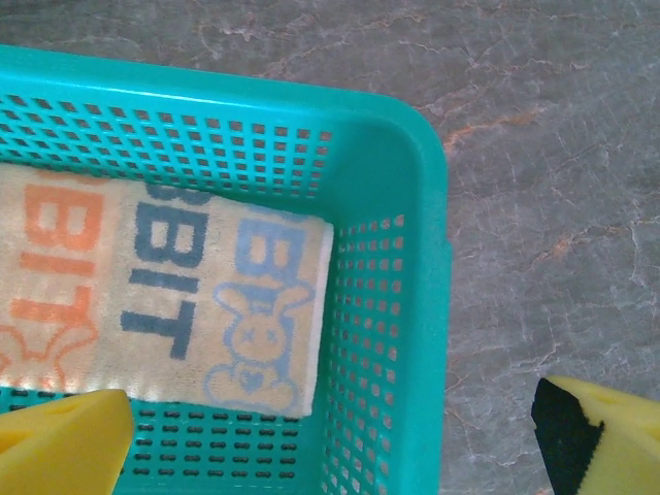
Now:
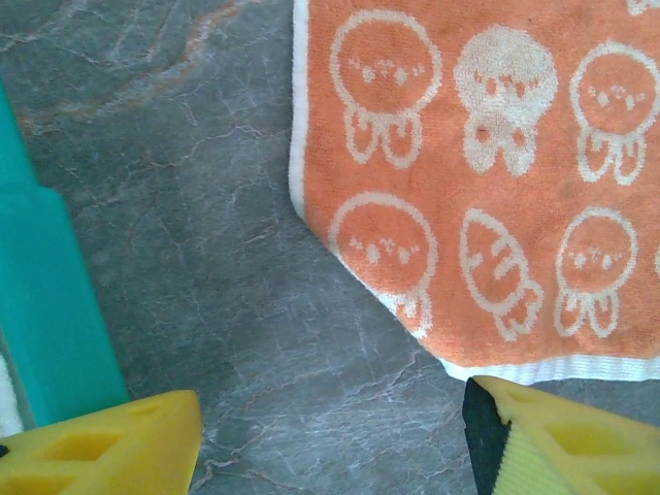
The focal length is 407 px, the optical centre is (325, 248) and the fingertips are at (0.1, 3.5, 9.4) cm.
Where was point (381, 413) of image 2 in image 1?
[532, 383]
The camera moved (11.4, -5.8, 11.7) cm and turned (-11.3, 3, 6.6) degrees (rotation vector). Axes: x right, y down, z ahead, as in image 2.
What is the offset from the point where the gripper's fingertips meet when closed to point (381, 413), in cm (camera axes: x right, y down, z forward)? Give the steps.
In image 1: (532, 383)
Lens distortion: small
With the camera's turn undone = (532, 383) rotated by (11.3, -3, -6.6) degrees = (507, 275)
Shift in y = 275 - 413 = -138 px
Pixels from centre = 275 - 248 = 27 px
Depth = (focal length × move down - pixels from centre × move ahead) / shift = (407 × (-5.8) - 27 × 11.7) / (-138) = (-2360.6 - 315.9) / (-138) = -2676.5 / (-138) = 19.4 cm
Right of the camera = (x - centre x) × depth / focal length = (381 - 325) × 19.4 / 407 = 2.7 cm
Down from the camera = (y - centre y) × depth / focal length = (413 - 248) × 19.4 / 407 = 7.9 cm
Offset = (right, down, depth) - fingertips = (2.7, 7.9, 19.4) - (0.1, 3.5, 9.4) = (2.6, 4.4, 10.0) cm
Would the fingertips close on that exact spot? no
